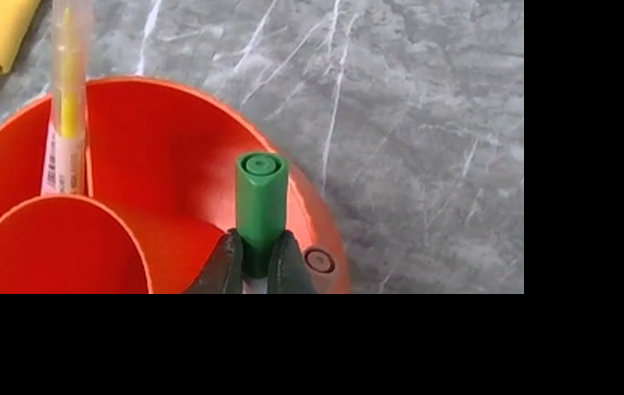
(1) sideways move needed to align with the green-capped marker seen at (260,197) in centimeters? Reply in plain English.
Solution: Roughly 0.1 cm to the right.
